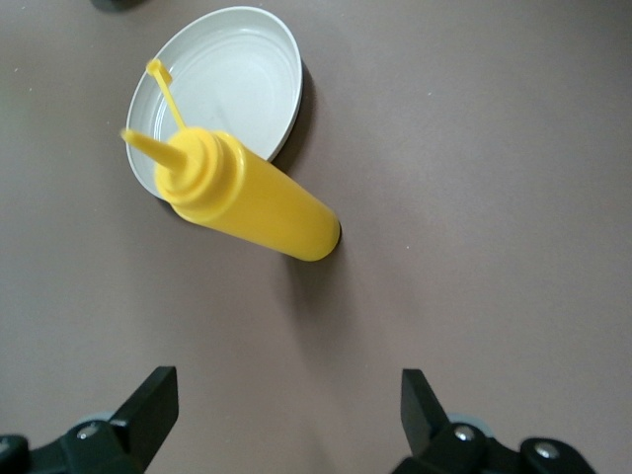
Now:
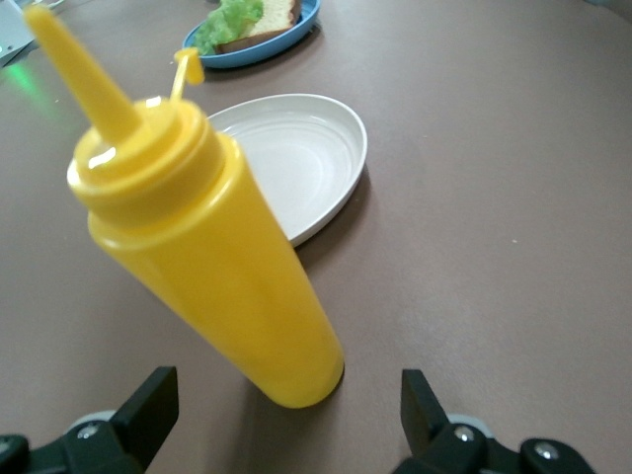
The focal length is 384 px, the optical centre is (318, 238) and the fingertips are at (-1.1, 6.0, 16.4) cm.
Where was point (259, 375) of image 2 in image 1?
[291, 249]
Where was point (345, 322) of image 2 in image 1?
[330, 195]
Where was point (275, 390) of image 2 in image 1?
[302, 254]
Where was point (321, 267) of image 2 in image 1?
[299, 162]
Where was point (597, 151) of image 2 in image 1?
out of view
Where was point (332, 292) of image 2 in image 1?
[314, 177]
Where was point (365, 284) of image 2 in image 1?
[335, 164]
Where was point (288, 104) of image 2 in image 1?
[215, 22]
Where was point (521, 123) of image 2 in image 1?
out of view
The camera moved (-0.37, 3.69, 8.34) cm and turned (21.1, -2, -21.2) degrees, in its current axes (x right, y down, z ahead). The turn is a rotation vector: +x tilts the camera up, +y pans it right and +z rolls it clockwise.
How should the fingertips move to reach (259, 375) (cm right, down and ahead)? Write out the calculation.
Match in image 1: (291, 249)
Lens distortion: small
Corrected for the turn = (291, 249) rotated by (-21.1, 2, 21.2) degrees = (273, 386)
Shift in x = 273 - 259 = 14 px
Pixels from centre = 273 - 318 = -45 px
Depth = (focal length * move right - pixels from centre * move ahead) / shift = (384 * (-0.37) - (-45) * 8.34) / 14 = (-142.08 - (-375.3)) / 14 = 233.22 / 14 = 16.7 cm
Right of the camera = (x - centre x) * depth / focal length = (259 - 318) * 16.7 / 384 = -2.6 cm
Down from the camera = (y - centre y) * depth / focal length = (375 - 238) * 16.7 / 384 = 6.0 cm
Offset = (right, down, depth) - fingertips = (-2.6, 6.0, 16.7) - (-1.1, 6.0, 16.4) = (-1.5, 0.0, 0.3) cm
Between the fingers? yes
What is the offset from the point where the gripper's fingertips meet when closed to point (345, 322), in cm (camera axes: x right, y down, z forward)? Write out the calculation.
Match in image 1: (330, 195)
Lens distortion: small
Corrected for the turn = (330, 195) rotated by (-21.1, 2, 21.2) degrees = (332, 346)
Shift in y = 346 - 322 = 24 px
Pixels from centre = 346 - 238 = 108 px
Depth = (focal length * move down - pixels from centre * move ahead) / shift = (384 * 3.69 - 108 * 8.34) / 24 = (1416.96 - 900.72) / 24 = 516.24 / 24 = 21.5 cm
Right of the camera = (x - centre x) * depth / focal length = (345 - 318) * 21.5 / 384 = 1.5 cm
Down from the camera = (y - centre y) * depth / focal length = (322 - 238) * 21.5 / 384 = 4.7 cm
Offset = (right, down, depth) - fingertips = (1.5, 4.7, 21.5) - (-1.1, 6.0, 16.4) = (2.6, -1.3, 5.1) cm
Between the fingers? no
